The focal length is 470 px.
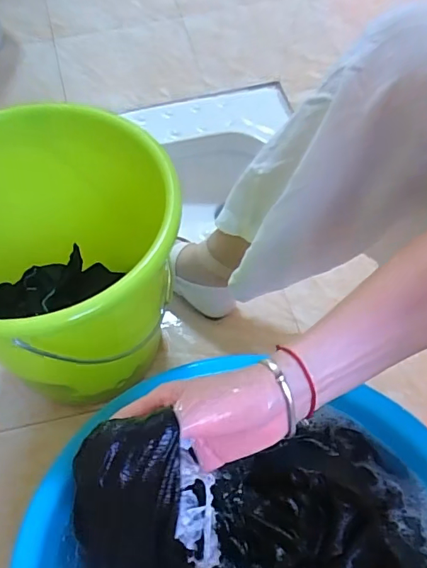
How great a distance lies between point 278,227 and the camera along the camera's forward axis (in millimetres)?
532

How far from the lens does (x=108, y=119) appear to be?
58.9 cm

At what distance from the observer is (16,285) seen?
694 millimetres

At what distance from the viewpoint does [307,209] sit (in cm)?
50.9

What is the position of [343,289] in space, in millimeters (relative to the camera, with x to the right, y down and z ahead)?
(217, 16, 829)

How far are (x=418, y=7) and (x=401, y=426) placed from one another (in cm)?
38.7

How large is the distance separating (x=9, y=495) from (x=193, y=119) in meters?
0.81

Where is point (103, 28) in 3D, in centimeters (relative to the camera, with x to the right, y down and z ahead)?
(-25.1, -55.3, 116.0)

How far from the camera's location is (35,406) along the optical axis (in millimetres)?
683

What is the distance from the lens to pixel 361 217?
1.691 feet

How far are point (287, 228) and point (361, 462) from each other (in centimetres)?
28.0

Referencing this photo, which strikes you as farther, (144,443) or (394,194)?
(394,194)

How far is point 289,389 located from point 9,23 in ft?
3.75

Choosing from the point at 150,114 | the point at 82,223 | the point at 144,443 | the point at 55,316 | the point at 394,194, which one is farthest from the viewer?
the point at 150,114

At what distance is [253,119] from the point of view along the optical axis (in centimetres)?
107.6

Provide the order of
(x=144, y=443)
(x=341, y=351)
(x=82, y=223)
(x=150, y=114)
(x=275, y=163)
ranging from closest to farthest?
(x=144, y=443)
(x=341, y=351)
(x=275, y=163)
(x=82, y=223)
(x=150, y=114)

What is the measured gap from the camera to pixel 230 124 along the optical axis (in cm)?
106.2

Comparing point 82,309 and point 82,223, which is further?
point 82,223

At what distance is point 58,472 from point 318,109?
455mm

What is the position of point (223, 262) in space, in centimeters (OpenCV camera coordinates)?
(1.3, -2.5, 68.6)

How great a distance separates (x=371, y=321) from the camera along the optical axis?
0.33 m

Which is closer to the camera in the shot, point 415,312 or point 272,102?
point 415,312

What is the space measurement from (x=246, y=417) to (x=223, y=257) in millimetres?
404
